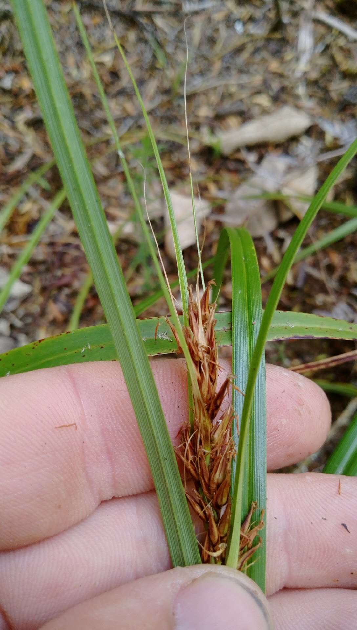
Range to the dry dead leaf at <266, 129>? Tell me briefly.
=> About 9.1 in.
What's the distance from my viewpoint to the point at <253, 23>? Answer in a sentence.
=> That's 9.6 in.
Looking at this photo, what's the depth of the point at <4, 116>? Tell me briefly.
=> About 9.2 in.
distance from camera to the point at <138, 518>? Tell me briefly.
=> 6.0 in, roughly.
